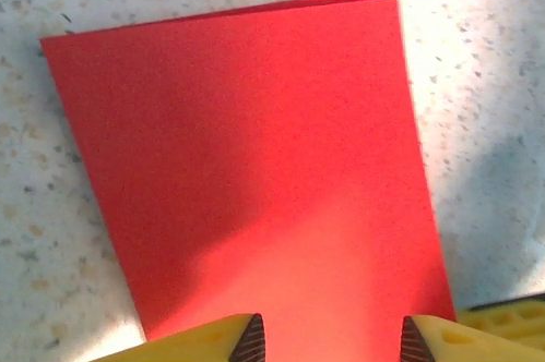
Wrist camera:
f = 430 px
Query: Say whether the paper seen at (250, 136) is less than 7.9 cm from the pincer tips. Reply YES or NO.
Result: YES
